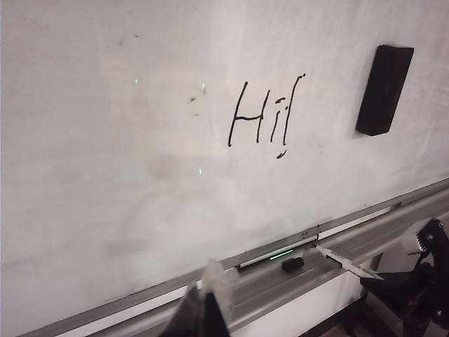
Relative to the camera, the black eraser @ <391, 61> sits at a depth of 437 millimetres.
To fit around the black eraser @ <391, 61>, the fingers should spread 54 millimetres.
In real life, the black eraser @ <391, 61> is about 126 millimetres long.
